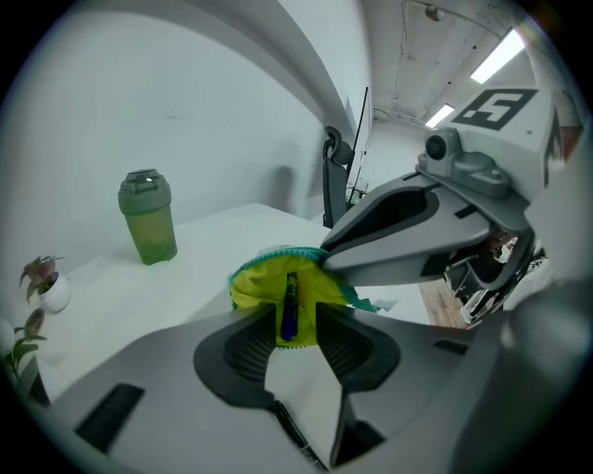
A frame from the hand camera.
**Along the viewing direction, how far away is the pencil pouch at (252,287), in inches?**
Maybe 3.8 in.

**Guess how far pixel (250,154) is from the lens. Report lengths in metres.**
About 0.531 m from the camera.

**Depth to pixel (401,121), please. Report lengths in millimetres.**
2823 mm.

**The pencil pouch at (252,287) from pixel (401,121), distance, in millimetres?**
Roughly 5352 mm.

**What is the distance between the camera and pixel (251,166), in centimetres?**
Approximately 56.5 cm.

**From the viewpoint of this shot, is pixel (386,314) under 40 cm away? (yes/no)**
Yes.

